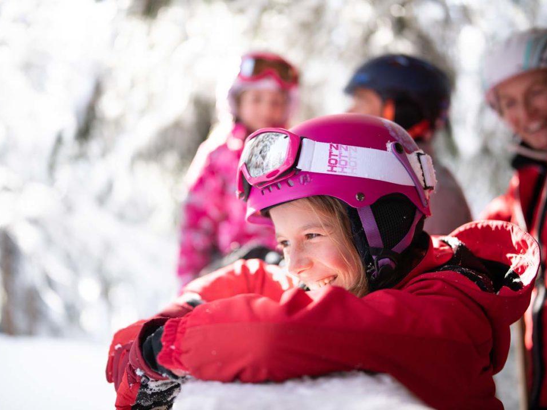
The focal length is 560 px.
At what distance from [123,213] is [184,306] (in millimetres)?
3817

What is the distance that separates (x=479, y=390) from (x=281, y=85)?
267cm

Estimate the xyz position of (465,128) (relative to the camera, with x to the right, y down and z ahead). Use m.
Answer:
(1.62, -0.64, 4.69)

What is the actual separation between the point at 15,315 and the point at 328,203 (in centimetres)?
468

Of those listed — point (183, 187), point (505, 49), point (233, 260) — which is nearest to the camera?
point (233, 260)

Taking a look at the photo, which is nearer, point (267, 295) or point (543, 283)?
point (267, 295)

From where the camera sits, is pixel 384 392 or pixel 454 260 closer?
pixel 384 392

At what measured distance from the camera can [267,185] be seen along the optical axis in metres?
1.77

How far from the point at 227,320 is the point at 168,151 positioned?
390cm

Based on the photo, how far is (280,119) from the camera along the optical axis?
378 centimetres

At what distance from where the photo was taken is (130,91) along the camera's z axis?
4.76 metres

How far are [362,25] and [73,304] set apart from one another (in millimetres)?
3774

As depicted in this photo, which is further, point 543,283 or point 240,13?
point 240,13

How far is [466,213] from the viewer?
270cm

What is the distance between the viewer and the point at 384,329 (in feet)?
3.95

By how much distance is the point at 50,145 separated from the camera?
4836mm

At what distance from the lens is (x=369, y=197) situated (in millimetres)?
1700

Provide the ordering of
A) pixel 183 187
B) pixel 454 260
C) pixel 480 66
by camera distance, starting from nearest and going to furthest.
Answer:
pixel 454 260
pixel 480 66
pixel 183 187

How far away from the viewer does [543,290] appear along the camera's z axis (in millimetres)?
2808

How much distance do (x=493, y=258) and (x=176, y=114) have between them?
11.5 ft

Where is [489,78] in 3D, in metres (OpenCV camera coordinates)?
(1.29, -0.76, 3.32)

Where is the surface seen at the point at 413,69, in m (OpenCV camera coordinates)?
(0.80, -0.77, 3.15)

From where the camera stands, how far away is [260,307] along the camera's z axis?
1169 mm
